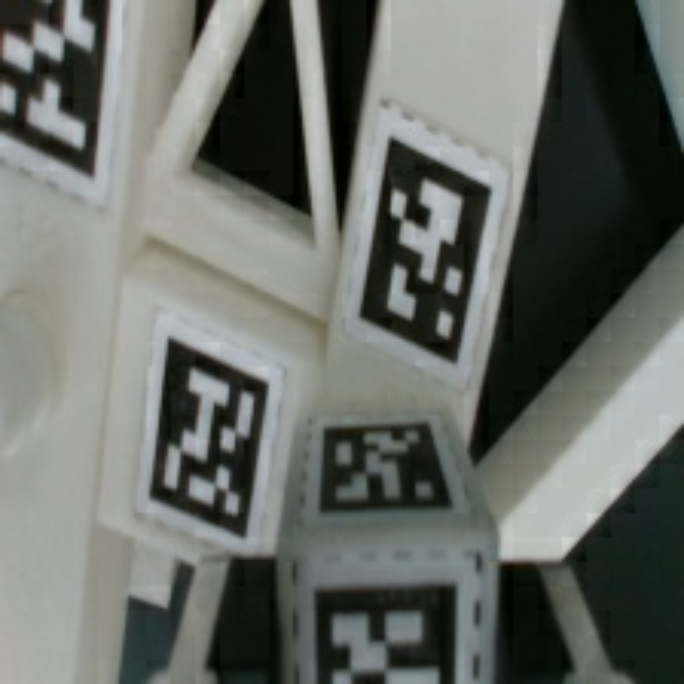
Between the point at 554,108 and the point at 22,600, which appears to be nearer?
the point at 22,600

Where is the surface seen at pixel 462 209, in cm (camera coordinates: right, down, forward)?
(2.1, -1.3, 8.8)

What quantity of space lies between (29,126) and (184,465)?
4.3 cm

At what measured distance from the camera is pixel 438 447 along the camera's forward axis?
0.07 m

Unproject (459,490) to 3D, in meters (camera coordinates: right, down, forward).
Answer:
(0.015, 0.012, 0.066)

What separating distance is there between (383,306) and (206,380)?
0.114ft

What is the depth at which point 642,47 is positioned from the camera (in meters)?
0.18

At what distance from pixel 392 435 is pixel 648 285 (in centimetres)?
15.4

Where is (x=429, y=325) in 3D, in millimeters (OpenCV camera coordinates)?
(16, -1, 91)

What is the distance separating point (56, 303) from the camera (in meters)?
0.09

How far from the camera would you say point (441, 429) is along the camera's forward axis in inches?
3.06

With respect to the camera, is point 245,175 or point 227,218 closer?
point 227,218

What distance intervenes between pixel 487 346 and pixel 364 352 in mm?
23

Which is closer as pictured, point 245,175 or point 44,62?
point 44,62

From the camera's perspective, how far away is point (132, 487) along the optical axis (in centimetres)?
9.6

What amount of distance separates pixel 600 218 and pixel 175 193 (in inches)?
6.33

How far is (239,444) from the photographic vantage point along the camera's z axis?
95 millimetres

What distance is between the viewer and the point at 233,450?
95 millimetres

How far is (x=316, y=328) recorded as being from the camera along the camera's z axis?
97 mm

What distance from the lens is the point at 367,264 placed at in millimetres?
89

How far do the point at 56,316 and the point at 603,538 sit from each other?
21.0cm
